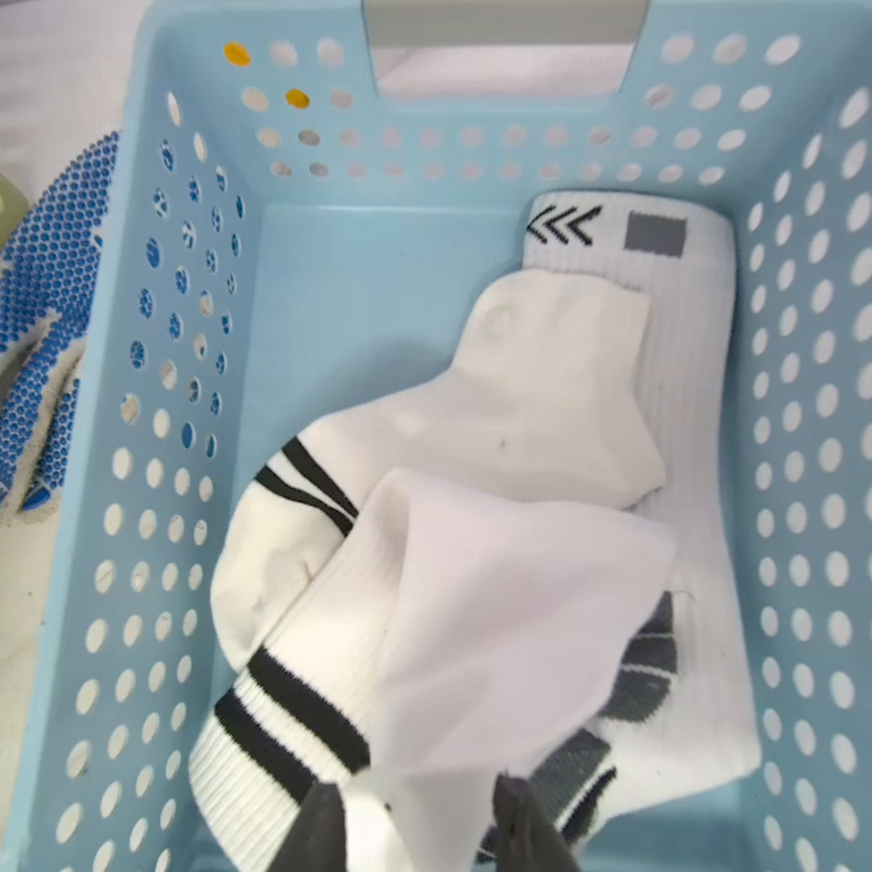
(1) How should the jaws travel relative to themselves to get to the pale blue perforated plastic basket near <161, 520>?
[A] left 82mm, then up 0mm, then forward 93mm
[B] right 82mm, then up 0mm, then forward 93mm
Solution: [A]
